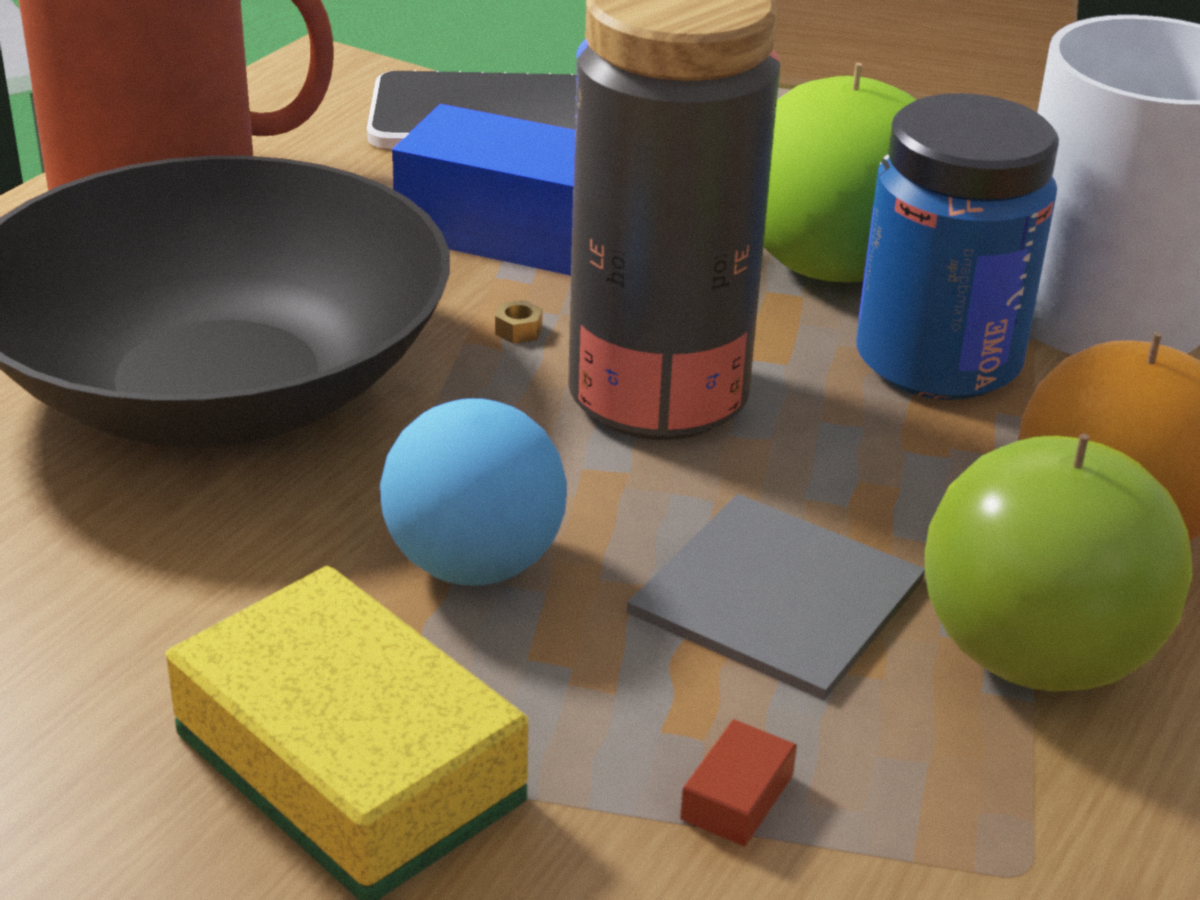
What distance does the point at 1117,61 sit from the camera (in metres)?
0.704

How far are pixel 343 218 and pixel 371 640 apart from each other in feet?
0.779

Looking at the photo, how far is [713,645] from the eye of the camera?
0.554m

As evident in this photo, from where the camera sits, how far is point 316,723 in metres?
0.480

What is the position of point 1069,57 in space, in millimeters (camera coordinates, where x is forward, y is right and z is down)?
(692, 174, -146)

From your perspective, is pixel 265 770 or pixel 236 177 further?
pixel 236 177

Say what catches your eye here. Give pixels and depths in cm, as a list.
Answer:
- nut (518,321): 68.9 cm
- ball (473,492): 54.0 cm

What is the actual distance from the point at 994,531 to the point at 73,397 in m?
0.282

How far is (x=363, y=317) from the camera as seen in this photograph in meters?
0.679

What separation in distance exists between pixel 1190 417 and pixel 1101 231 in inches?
4.98

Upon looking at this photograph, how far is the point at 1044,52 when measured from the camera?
2119 millimetres

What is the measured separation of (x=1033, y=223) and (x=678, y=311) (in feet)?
0.416

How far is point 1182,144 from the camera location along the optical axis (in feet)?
2.109

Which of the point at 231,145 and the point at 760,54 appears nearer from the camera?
the point at 760,54

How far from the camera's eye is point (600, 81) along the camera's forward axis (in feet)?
1.884

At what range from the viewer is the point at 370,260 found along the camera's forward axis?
0.688 meters

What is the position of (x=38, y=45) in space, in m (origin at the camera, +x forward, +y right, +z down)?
(0.714, -0.215, -0.155)

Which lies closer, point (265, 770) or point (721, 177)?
point (265, 770)
